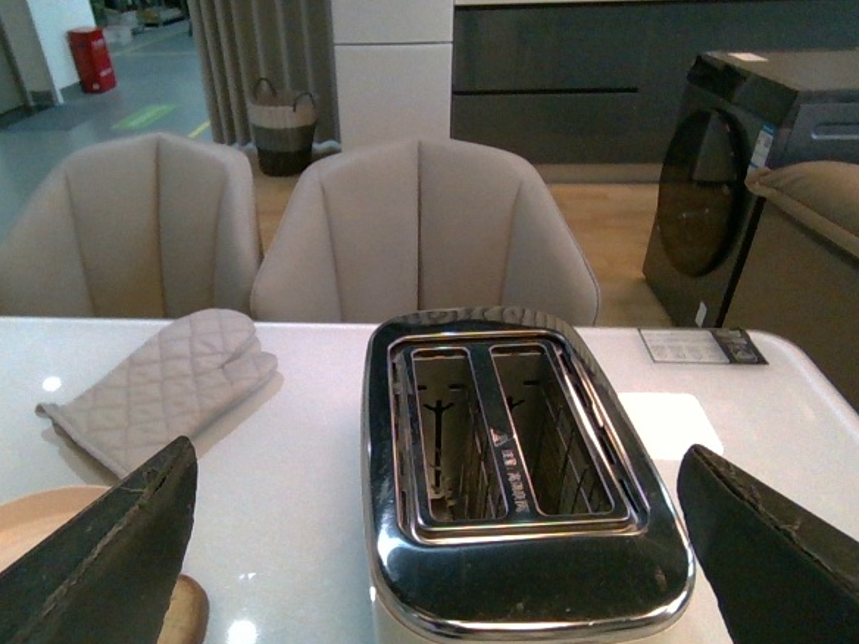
Locate the toaster and estimate the distance from the camera (mm).
Answer:
(x=521, y=560), 263 mm
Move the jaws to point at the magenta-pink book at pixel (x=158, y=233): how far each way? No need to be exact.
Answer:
Not in view.
